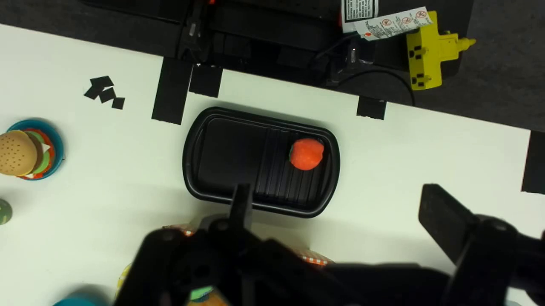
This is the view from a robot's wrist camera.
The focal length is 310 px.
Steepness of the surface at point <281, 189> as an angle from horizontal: 2°
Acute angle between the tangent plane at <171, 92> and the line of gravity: 90°
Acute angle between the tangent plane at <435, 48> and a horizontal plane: 16°
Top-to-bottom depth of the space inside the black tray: 29 millimeters
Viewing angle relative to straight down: 4°
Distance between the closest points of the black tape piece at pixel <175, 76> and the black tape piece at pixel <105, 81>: 73 millimeters
